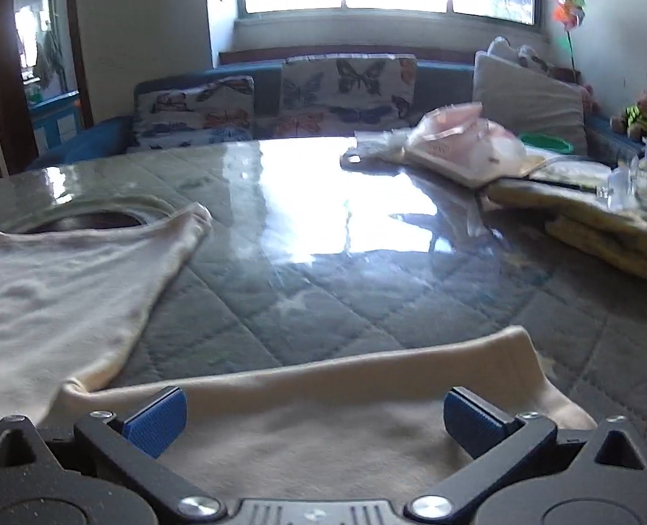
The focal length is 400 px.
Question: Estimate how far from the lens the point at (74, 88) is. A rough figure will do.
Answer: The camera is 3.3m from the point at (74, 88).

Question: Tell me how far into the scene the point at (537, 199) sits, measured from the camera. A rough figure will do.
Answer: Roughly 0.3m.

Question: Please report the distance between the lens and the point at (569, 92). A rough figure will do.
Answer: About 1.6m from the camera.

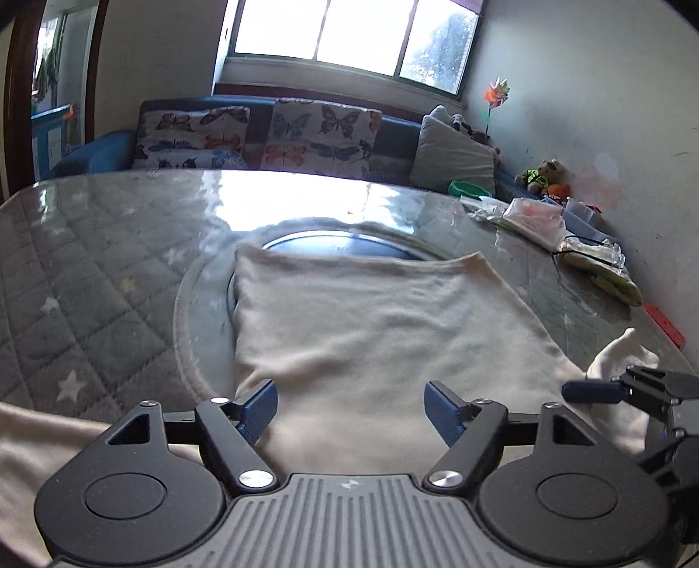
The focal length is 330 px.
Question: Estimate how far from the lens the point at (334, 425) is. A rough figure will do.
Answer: The camera is 0.2m from the point at (334, 425).

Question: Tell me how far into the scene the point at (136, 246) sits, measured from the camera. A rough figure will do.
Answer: Roughly 0.3m.

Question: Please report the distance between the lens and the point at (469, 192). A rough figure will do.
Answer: About 1.7m from the camera.

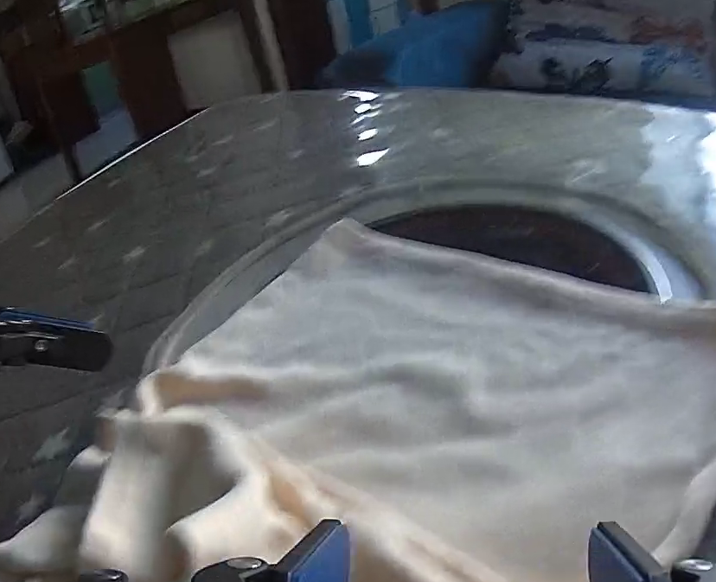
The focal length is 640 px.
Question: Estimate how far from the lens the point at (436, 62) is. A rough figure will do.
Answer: The camera is 1.6m from the point at (436, 62).

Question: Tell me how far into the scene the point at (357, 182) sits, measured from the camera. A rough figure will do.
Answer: Roughly 0.5m.

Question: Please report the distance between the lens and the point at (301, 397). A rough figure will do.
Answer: About 0.3m from the camera.

